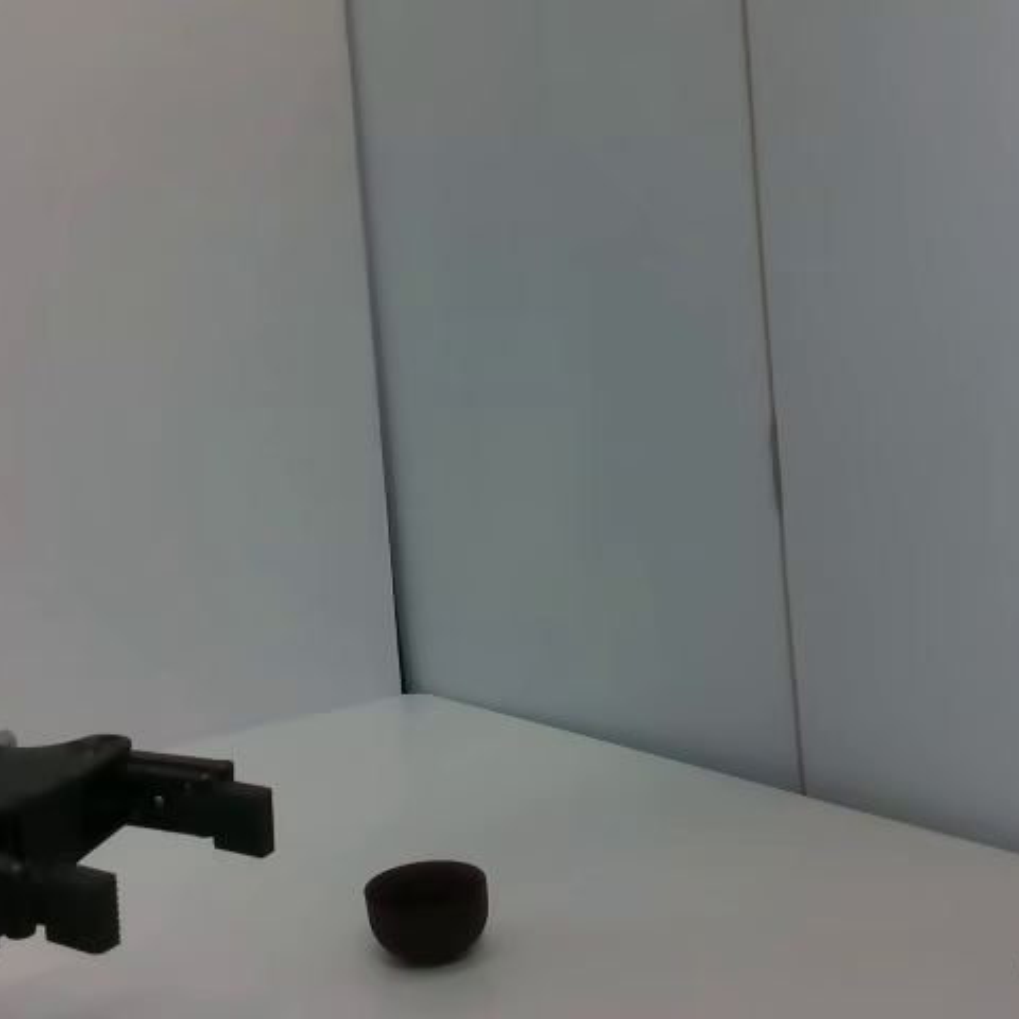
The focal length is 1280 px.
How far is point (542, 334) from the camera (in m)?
0.85
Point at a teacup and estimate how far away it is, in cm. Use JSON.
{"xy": [429, 907], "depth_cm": 51.3}
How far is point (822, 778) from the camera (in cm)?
70.9
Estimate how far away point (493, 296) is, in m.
0.88
